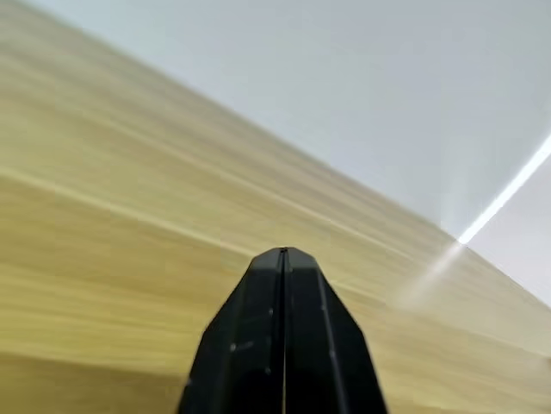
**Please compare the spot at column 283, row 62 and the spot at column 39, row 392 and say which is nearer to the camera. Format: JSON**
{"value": "spot at column 39, row 392"}

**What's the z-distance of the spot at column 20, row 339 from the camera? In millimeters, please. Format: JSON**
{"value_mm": 93}

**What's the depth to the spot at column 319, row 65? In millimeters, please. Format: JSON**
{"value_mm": 458}

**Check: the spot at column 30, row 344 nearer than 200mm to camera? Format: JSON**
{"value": true}

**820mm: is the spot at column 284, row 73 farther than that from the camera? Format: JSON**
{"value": false}

